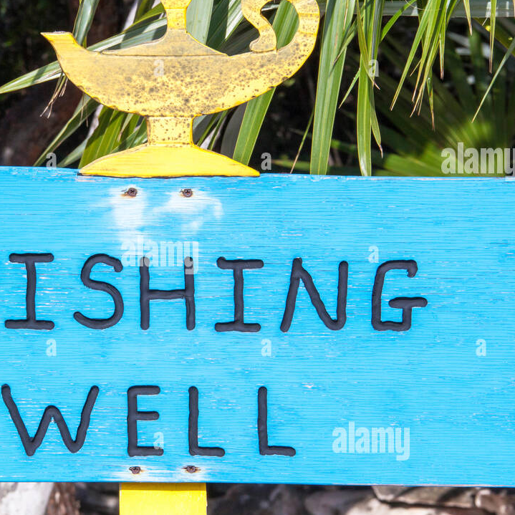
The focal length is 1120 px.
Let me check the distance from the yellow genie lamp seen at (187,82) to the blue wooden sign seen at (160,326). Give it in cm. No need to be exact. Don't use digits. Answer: Twenty-two centimetres.
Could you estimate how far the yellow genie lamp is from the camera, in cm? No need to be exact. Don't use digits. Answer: One hundred two centimetres.
